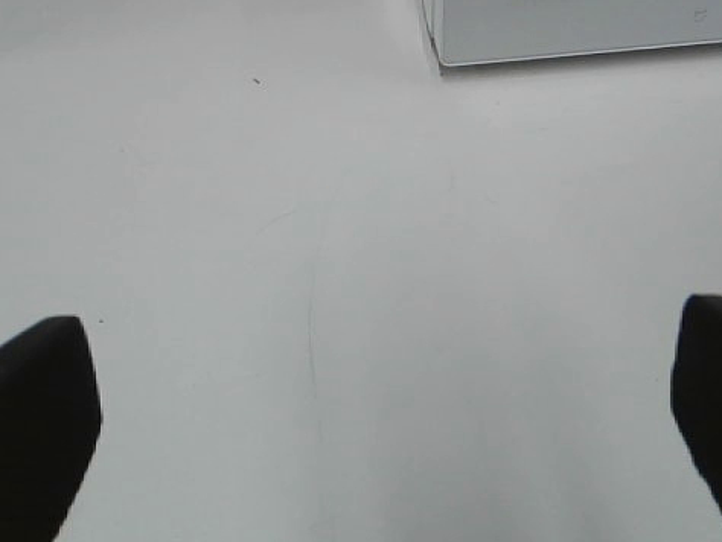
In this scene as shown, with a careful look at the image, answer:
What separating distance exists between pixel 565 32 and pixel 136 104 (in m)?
0.299

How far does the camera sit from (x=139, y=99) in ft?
1.731

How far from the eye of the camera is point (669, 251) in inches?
16.50

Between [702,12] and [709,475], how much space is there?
1.495 feet

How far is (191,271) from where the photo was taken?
1.424ft

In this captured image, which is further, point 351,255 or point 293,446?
point 351,255

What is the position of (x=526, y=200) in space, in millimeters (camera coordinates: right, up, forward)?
(100, 43, 449)

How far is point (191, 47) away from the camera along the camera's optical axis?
558 mm

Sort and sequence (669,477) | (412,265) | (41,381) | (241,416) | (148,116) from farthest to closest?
(148,116), (412,265), (241,416), (669,477), (41,381)

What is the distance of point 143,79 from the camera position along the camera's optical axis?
540 millimetres

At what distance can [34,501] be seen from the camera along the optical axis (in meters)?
0.105

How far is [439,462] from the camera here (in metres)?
0.358

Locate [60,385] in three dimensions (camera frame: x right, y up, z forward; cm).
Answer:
(-4.3, -1.6, 11.1)

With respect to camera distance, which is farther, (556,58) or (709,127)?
(556,58)

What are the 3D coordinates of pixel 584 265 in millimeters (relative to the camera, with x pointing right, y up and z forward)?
(125, 3, 418)

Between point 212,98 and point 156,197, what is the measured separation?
95 millimetres

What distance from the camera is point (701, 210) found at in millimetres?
435

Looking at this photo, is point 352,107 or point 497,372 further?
point 352,107

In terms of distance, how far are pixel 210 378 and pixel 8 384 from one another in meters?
0.300

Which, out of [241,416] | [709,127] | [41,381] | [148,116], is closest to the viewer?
[41,381]

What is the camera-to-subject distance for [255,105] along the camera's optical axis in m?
0.515

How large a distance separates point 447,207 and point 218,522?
214 millimetres

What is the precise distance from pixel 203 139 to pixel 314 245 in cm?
12.2
